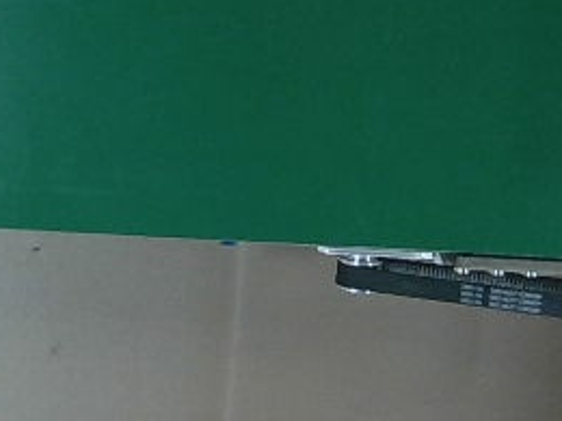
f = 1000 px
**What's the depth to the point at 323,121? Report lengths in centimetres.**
39.6

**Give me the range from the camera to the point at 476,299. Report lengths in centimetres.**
43.1

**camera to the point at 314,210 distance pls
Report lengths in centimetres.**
40.4

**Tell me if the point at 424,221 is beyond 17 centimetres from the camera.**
yes

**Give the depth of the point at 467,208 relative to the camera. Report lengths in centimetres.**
40.8

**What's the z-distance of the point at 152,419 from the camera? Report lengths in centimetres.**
49.5

